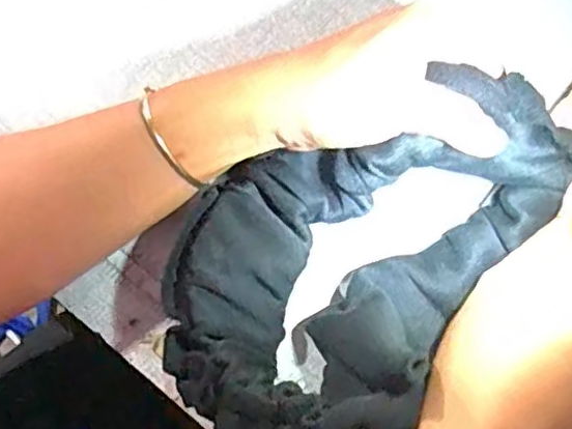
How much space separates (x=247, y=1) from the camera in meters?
0.395

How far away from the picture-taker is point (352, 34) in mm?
300

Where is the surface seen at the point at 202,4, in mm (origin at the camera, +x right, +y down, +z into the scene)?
(-49, -125, 392)

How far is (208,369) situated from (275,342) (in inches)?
1.95

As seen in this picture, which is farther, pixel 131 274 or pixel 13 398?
pixel 13 398

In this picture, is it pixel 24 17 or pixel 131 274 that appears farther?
pixel 24 17

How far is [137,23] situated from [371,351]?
24.1cm

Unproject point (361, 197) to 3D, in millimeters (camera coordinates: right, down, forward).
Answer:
(39, -9, 335)

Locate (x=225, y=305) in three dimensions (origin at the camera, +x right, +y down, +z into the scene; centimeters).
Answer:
(-2.9, 4.4, 31.6)

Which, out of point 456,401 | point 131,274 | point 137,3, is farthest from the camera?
point 137,3

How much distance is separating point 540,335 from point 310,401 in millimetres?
101

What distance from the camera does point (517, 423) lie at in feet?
0.866

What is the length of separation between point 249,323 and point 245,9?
0.192 meters

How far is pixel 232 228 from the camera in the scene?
32.1 centimetres

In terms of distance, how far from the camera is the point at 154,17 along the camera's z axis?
391mm

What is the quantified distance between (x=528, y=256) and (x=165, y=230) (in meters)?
0.191

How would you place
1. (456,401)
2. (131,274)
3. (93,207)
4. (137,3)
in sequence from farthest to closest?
(137,3) > (131,274) > (93,207) > (456,401)

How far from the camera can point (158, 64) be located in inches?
15.37

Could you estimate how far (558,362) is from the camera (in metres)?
0.261

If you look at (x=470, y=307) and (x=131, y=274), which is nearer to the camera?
(x=470, y=307)

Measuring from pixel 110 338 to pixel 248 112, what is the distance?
14.0 cm

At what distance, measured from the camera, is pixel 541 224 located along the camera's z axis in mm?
312

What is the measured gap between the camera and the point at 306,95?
301 mm
